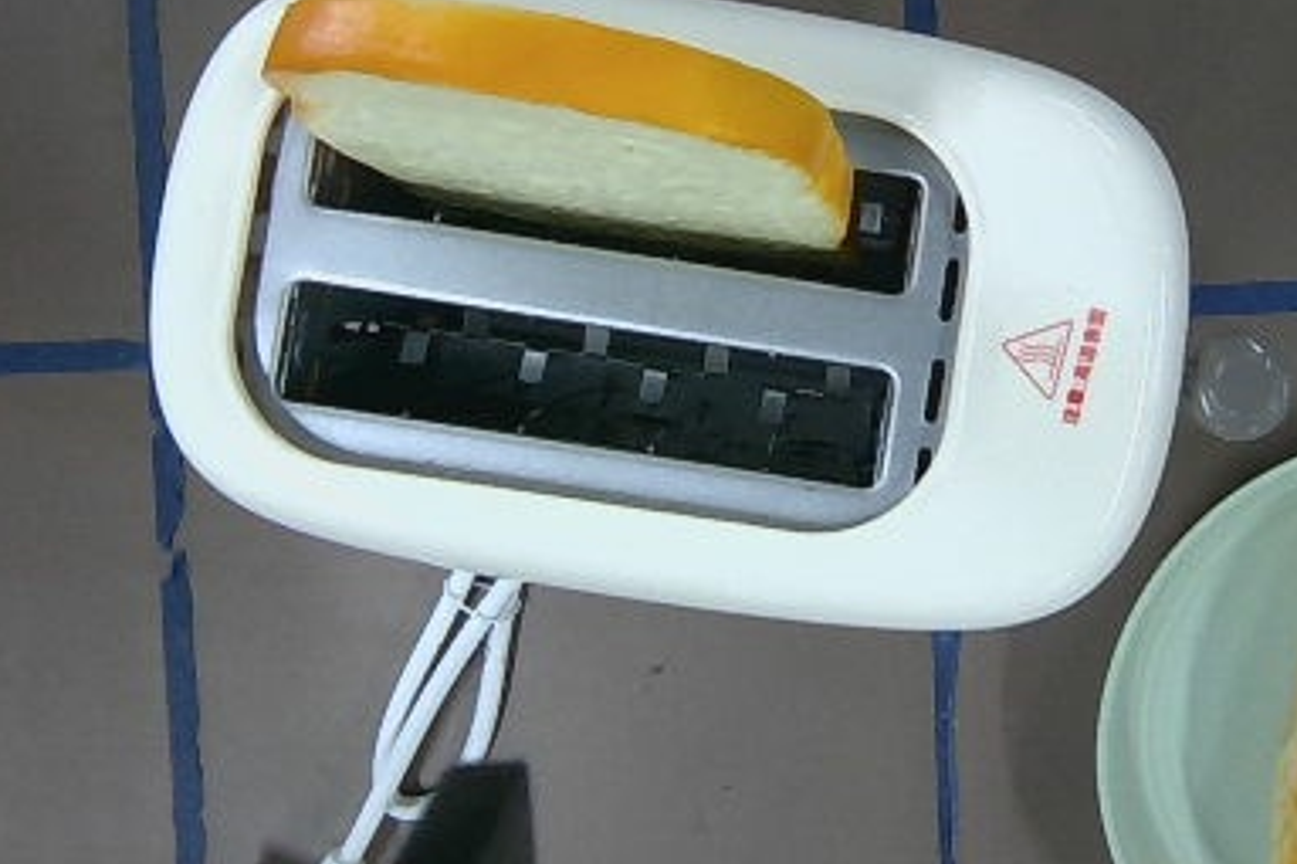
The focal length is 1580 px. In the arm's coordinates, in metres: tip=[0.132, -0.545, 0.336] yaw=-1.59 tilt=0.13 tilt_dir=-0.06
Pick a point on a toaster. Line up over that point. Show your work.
Toaster: pixel (902, 428)
Where the gripper would land: (940, 509)
Offset right in the image ~ -0.007 m
Offset up in the image ~ 0.017 m
Image right, in the arm's axes = (cos(yaw), sin(yaw)) = (cos(-1.59), sin(-1.59)) = (-0.019, -1.000)
Image up, in the arm's axes = (-sin(yaw), cos(yaw)) = (1.000, -0.019)
Move = offset right * image right + offset up * image up = -0.007 * (-0.019, -1.000) + 0.017 * (1.000, -0.019) = (0.017, 0.007) m
Target = tip + move = (0.132, -0.545) + (0.017, 0.007) = (0.149, -0.538) m
Length of the move = sqrt(0.017**2 + 0.007**2) = 0.018 m
Lined up before the move (within 0.02 m)? 0.018 < 0.02, so yes
